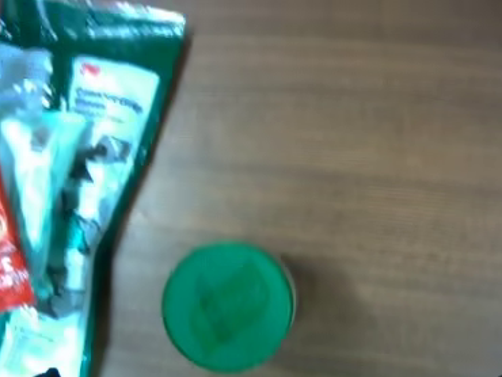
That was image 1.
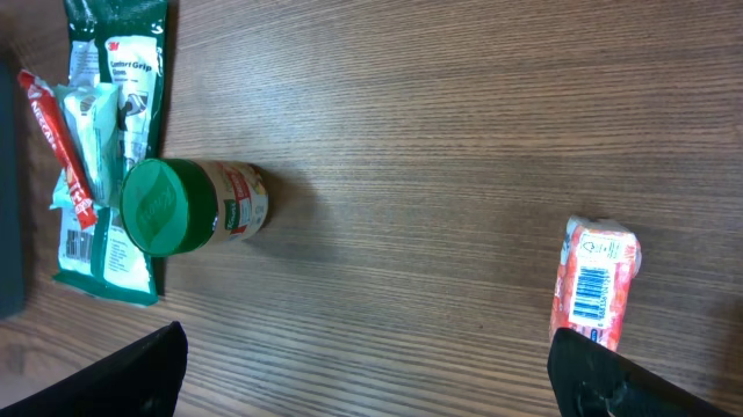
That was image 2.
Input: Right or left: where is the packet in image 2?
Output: right
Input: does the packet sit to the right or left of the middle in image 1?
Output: left
